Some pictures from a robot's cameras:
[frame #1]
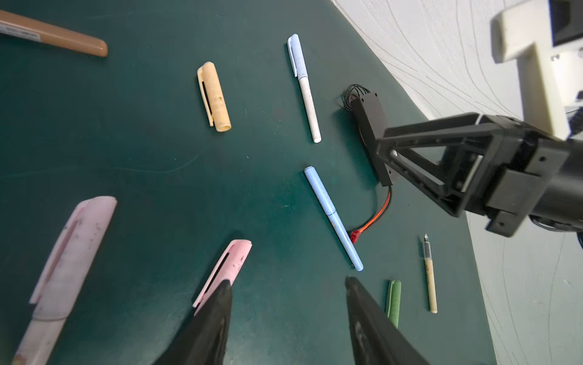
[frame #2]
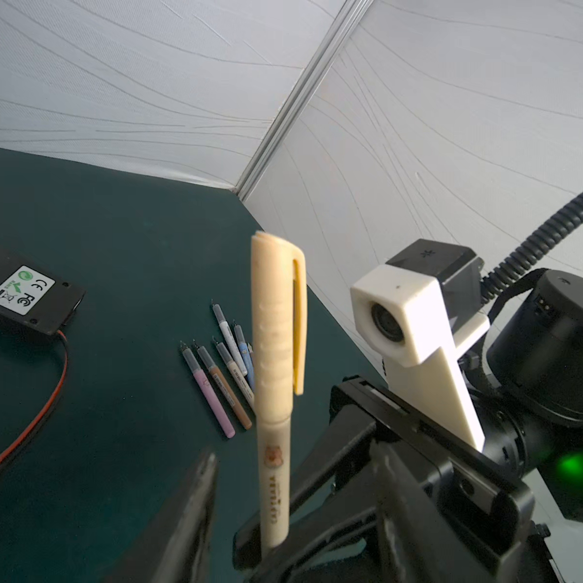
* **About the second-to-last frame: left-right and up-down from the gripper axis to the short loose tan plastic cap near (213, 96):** Left 6.2 cm / up 6.5 cm
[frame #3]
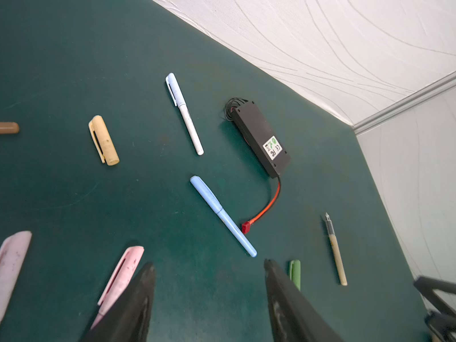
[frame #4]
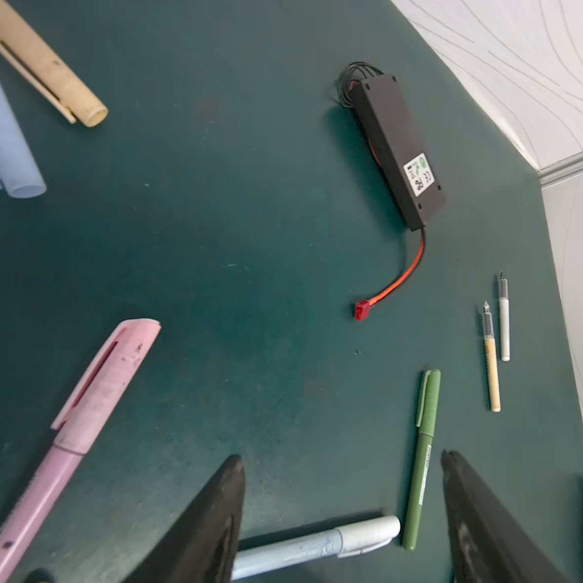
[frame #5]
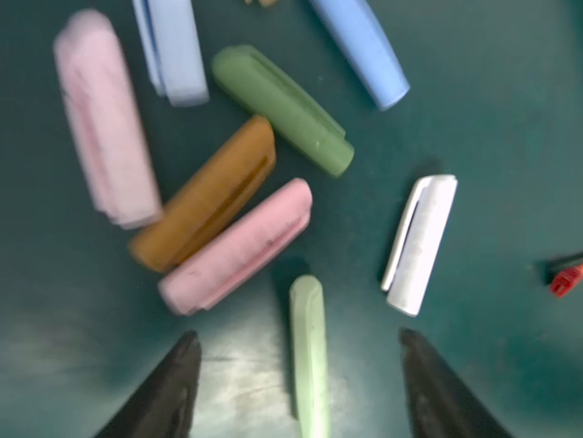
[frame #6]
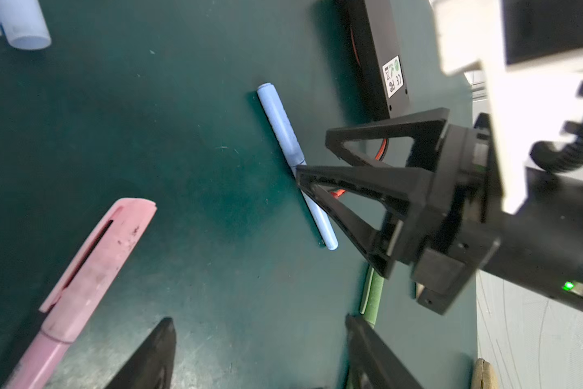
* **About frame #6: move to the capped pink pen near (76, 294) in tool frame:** Left 7.0 cm / up 0.2 cm / forward 1.6 cm
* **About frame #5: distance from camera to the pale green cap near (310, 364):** 11.5 cm
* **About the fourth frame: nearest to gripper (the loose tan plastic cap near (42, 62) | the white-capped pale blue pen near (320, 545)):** The white-capped pale blue pen
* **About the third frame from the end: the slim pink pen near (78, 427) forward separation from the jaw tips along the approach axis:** 3.8 cm
